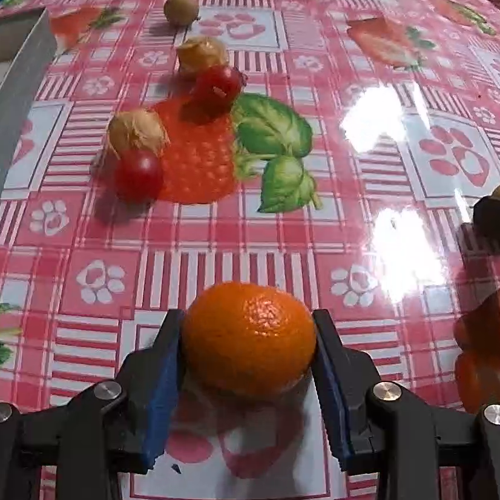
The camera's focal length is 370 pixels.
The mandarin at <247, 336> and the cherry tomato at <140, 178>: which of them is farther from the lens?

the cherry tomato

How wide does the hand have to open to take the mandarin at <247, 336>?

3.7 centimetres

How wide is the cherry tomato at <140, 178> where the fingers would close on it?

2.0 centimetres

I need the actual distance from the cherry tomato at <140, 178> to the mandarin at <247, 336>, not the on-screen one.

8.2 centimetres

